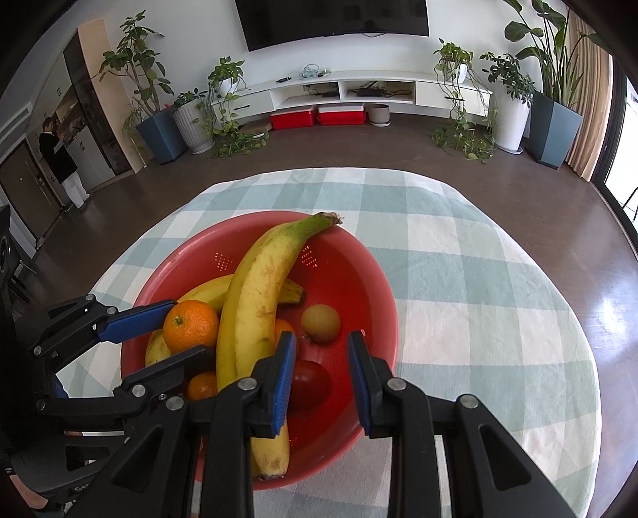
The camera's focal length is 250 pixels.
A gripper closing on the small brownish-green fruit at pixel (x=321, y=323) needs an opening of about 0.027m.
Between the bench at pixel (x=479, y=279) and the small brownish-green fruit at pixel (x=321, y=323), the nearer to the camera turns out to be the small brownish-green fruit.
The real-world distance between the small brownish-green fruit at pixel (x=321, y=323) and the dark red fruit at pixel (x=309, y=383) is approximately 0.041m.
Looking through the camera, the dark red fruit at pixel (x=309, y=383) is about 0.132m away.
